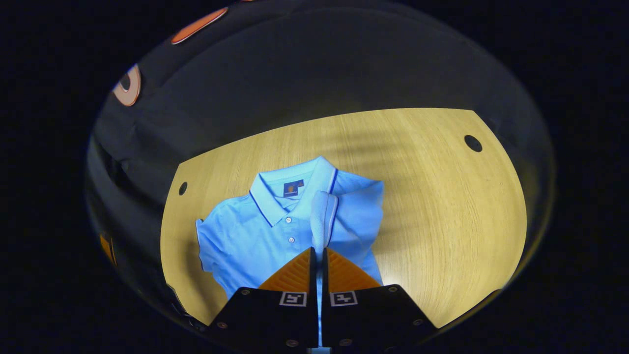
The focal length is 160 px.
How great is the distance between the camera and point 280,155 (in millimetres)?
327

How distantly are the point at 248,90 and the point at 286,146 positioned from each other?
0.544 feet

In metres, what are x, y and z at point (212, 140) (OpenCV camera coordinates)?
(-0.316, -0.138, 0.391)

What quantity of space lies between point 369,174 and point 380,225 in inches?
3.77

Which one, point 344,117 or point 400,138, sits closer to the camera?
point 400,138

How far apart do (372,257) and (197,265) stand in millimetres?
363

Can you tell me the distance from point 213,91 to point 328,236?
0.365m

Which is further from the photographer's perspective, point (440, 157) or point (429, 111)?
point (429, 111)

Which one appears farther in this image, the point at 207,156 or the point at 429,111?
the point at 207,156

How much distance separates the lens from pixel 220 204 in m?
0.286

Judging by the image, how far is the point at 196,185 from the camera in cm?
37.4

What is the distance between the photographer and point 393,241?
180 millimetres

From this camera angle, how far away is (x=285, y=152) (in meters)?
0.328

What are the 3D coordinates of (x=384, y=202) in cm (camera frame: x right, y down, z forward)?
(10.1, 3.6, 21.4)

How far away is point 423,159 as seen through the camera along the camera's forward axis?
0.228 meters

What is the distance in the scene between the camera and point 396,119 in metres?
0.293

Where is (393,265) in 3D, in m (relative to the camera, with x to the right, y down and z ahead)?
(0.104, 0.127, 0.162)

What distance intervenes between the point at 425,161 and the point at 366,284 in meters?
0.247

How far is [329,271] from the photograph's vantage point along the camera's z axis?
98 mm

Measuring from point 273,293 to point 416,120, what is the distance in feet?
1.309

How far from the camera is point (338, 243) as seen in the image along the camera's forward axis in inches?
6.51

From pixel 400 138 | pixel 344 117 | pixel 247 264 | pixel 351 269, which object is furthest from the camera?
pixel 344 117

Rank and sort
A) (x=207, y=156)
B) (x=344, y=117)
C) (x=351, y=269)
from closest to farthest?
(x=351, y=269)
(x=344, y=117)
(x=207, y=156)
